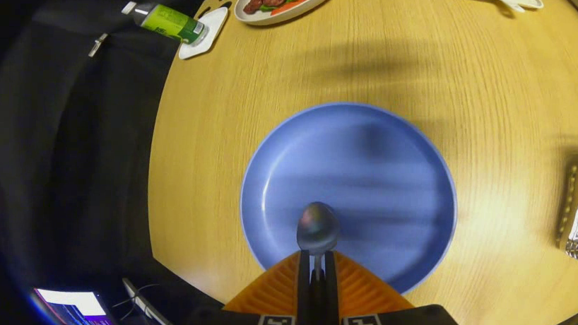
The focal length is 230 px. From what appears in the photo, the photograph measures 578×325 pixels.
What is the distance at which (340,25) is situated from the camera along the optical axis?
0.245m

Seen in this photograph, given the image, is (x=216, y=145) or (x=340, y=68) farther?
(x=216, y=145)

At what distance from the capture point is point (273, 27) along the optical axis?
309mm

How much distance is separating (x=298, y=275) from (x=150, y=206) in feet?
1.588

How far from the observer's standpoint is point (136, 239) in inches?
26.07

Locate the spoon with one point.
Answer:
[319, 230]

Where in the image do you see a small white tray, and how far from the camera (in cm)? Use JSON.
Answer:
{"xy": [210, 36], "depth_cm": 39.6}

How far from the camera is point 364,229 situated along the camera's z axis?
196mm

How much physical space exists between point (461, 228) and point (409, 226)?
4.9 centimetres

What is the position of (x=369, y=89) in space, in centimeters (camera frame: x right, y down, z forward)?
(8.1, -8.7, 21.5)

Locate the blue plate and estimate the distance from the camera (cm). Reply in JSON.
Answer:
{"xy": [286, 169], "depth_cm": 24.5}

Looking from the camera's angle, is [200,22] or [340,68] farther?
[200,22]

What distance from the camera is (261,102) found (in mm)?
293

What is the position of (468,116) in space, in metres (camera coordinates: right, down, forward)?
(0.157, -0.048, 0.156)

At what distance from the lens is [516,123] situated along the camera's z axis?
0.414 ft

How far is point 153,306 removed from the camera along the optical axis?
57.4 cm

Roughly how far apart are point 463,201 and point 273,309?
0.175m

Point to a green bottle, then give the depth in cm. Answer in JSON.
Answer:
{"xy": [166, 22], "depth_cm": 33.0}

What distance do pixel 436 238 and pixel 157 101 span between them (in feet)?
3.175

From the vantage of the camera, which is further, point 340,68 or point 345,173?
point 340,68

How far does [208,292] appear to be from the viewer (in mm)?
324
